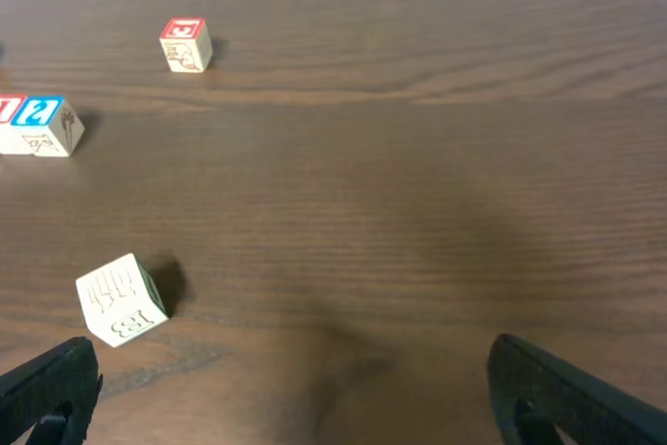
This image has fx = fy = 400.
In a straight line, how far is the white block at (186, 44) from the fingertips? Approx. 28.7 cm
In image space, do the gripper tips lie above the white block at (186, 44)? No
